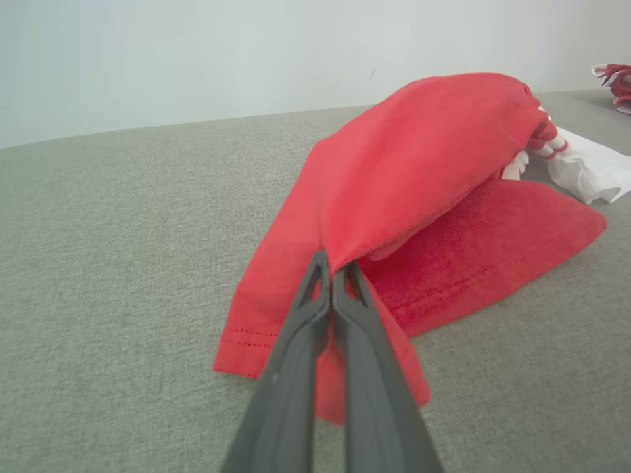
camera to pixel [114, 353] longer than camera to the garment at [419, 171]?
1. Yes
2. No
1. Yes
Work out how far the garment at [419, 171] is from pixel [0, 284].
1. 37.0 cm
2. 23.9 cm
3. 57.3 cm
2. 23.9 cm
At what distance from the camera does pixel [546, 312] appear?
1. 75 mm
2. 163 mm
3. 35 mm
2. 163 mm
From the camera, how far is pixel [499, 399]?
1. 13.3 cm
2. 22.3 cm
1. 13.3 cm
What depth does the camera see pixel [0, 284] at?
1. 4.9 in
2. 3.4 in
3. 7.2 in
3. 7.2 in
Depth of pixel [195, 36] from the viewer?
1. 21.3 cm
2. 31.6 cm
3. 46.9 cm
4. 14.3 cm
3. 46.9 cm
